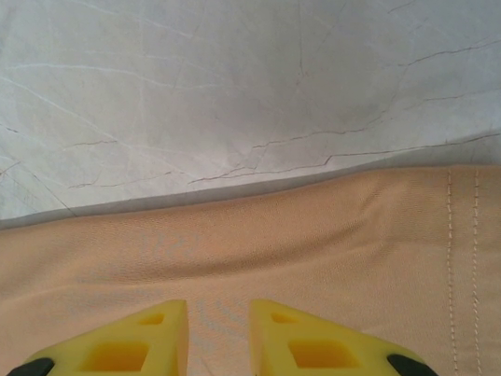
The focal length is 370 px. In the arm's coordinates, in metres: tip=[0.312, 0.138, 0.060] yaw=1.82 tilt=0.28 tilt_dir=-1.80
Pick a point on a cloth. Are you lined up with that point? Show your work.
Cloth: at (395, 254)
Spot straight below the gripper: (248, 231)
Offset right in the image ≈ 0.052 m
Offset up in the image ≈ -0.004 m
Image right, in the arm's axes = (cos(yaw), sin(yaw)) = (cos(1.82), sin(1.82)) = (-0.247, 0.969)
Image up, in the arm's axes = (-sin(yaw), cos(yaw)) = (-0.969, -0.247)
Move = offset right × image right + offset up × image up = 0.052 × (-0.247, 0.969) + (-0.004) × (-0.969, -0.247) = (-0.009, 0.051) m
Goal = tip + move = (0.312, 0.138) + (-0.009, 0.051) = (0.303, 0.189) m
Distance to move = √((-0.009)² + 0.051²) = 0.052 m
Lined up (within 0.02 m)? 0.052 ≥ 0.02, so no
